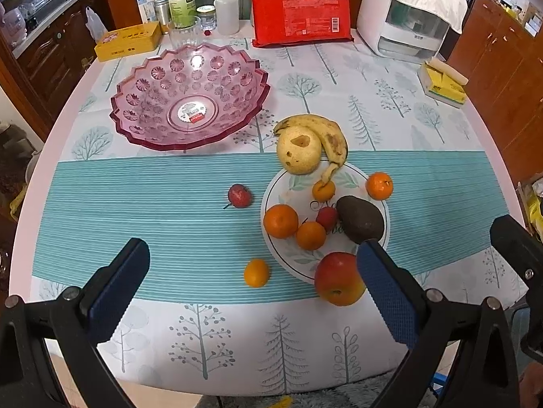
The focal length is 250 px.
Q: Estimate how far from the lens the banana near (332,138) is.
A: 34.9 centimeters
Q: What's the grasp width for the small red fruit near (240,195)?
A: 3.5 centimeters
Q: the yellow box near (129,41) or the red apple near (339,277) nearer to camera
A: The red apple
Q: Find the depth of the small red fruit near (240,195).
A: 33.0 centimeters
Q: Which one is more in the foreground, the white appliance near (409,11) or the small orange near (257,273)?
A: The small orange
Q: Compare the white plate near (292,259) with the red package near (302,15): which one is closer to the camera?
A: The white plate
